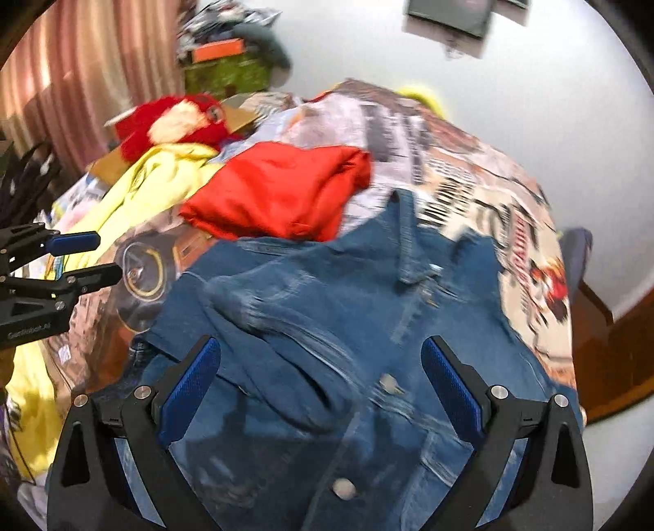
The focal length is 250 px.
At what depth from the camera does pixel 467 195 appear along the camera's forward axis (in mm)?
438

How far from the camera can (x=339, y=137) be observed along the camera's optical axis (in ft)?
1.558

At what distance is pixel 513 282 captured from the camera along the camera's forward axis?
303 mm

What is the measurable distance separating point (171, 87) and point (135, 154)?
4.262ft

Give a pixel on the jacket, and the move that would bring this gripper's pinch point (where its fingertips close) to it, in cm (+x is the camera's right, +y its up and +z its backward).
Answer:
(368, 311), offset (4.6, -0.3, -10.6)

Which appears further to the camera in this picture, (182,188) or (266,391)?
(182,188)

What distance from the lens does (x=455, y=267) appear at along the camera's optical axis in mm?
250

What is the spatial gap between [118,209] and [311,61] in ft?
4.953

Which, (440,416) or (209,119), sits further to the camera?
(209,119)

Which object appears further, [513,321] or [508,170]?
[508,170]

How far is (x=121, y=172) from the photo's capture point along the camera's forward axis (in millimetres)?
480

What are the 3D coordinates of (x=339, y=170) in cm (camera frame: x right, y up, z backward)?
(3.0, 14.7, -35.4)

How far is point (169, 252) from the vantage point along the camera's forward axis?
1.007 ft

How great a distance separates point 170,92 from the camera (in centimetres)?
116.2

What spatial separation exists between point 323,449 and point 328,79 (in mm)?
1699

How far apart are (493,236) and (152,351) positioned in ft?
1.806

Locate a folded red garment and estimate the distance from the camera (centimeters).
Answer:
[282, 188], 35.1 centimeters

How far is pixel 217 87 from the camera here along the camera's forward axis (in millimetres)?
1110

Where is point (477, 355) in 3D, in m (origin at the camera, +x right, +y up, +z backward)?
(0.178, -0.096, -0.231)
